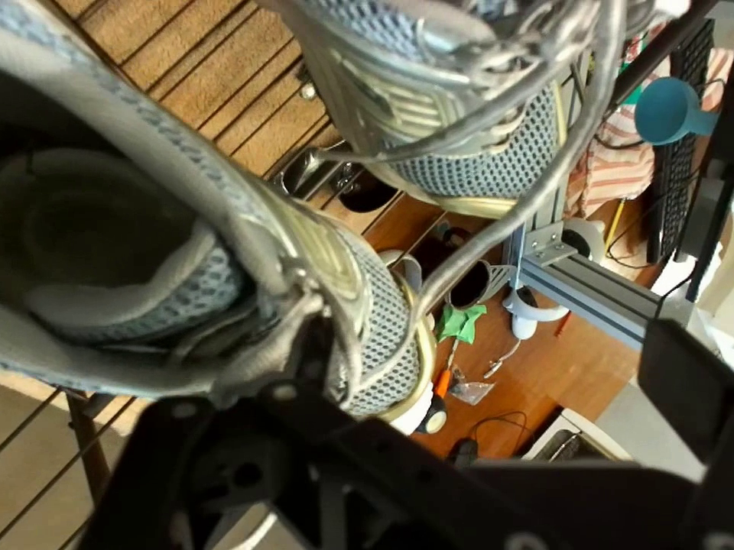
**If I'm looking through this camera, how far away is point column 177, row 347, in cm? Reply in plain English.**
The camera is separated from point column 177, row 347 by 13.5 cm.

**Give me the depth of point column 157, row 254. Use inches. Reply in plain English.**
The depth of point column 157, row 254 is 6.7 in.

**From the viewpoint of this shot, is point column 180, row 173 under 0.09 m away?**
No

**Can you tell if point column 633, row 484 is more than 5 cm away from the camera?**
Yes

